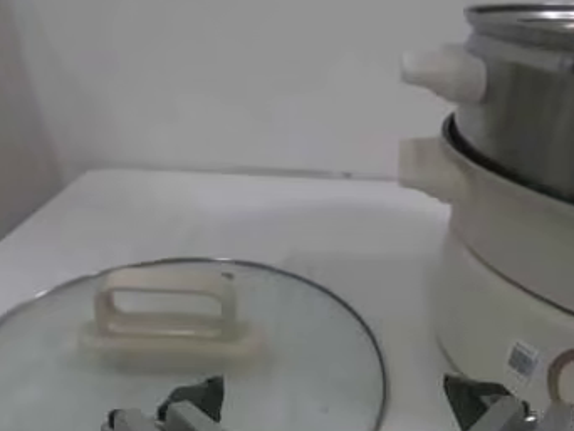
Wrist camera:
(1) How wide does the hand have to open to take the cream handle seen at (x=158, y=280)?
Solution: That'd be about 4.7 centimeters.
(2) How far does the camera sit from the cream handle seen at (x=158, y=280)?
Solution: The depth is 34.0 centimeters.
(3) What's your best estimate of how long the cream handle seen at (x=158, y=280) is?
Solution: That's around 8.7 centimeters.
